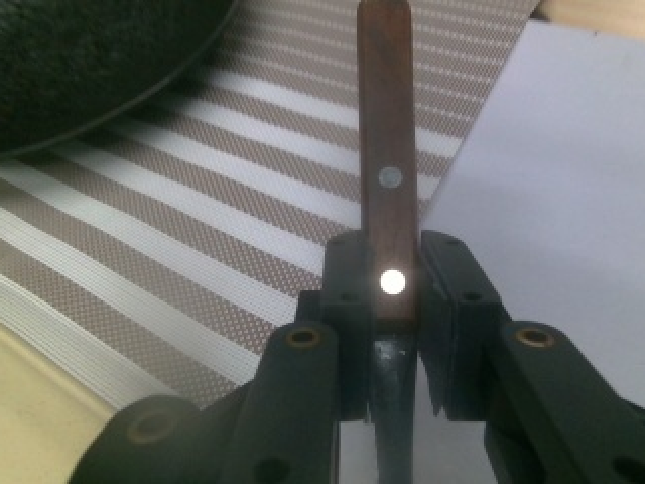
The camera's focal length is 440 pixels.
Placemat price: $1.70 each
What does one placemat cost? $1.70
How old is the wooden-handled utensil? The photo doesn't show how old it is.
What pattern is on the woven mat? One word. Striped
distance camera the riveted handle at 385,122 About 8.9 cm.
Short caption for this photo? Gripper holding a wooden-handled utensil
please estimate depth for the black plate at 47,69 It's roughly 24.4 cm from the lens.
